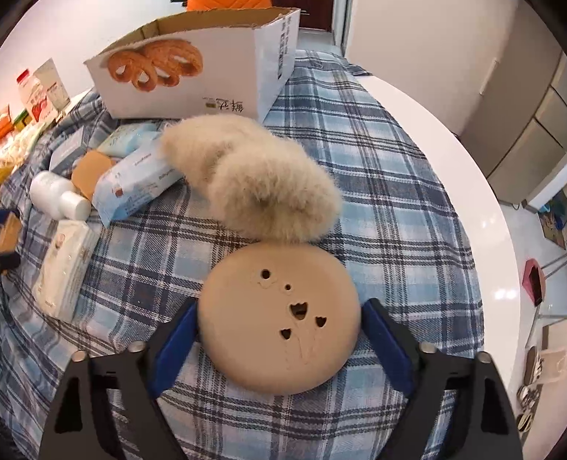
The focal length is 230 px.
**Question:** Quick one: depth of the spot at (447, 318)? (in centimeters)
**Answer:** Maybe 10.8 cm.

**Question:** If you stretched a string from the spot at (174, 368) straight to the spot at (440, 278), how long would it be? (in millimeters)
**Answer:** I get 156 mm.

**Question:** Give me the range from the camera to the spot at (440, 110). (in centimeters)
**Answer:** I'd say 112.4 cm.

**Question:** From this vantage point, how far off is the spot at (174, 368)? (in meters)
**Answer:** 0.069 m, roughly.

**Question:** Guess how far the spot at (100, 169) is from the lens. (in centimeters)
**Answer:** Looks like 14.0 cm.

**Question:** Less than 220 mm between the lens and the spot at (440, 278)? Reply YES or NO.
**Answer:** YES

